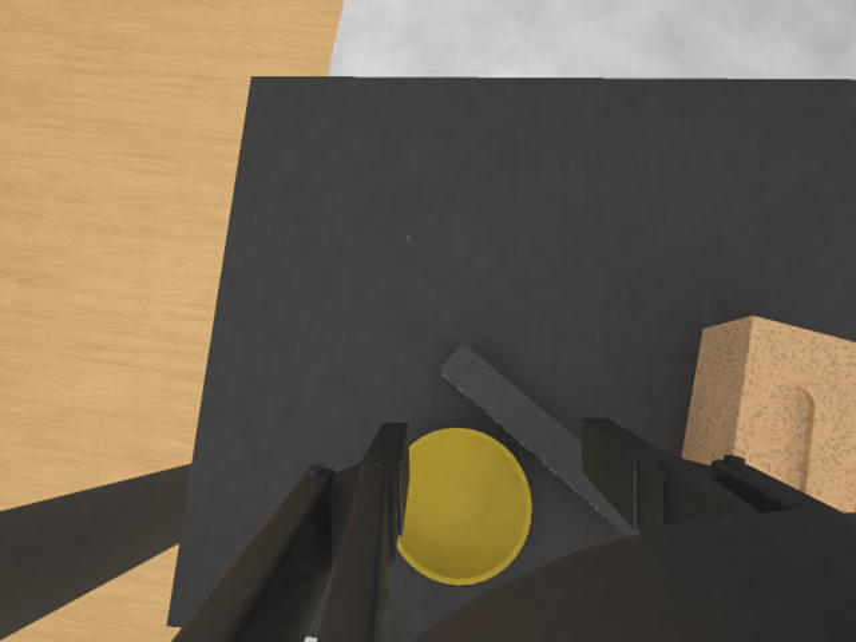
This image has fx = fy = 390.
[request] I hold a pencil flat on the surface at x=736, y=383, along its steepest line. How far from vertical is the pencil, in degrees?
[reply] ~1 deg.
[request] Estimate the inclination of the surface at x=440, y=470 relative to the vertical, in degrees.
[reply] ~90 deg.
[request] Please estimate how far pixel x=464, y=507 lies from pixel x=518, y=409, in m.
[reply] ~0.067m.
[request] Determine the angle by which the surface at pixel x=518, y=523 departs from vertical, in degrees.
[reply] ~40 deg.
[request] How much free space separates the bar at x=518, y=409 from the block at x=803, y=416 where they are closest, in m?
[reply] ~0.020m.
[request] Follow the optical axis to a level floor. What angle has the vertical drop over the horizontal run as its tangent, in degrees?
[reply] ~78 deg.
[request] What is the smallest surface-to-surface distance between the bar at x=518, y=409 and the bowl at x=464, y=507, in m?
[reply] ~0.008m.
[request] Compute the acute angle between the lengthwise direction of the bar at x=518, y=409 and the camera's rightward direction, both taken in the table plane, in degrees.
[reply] ~41 deg.
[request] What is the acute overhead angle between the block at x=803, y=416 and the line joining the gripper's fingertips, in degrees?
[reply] ~72 deg.
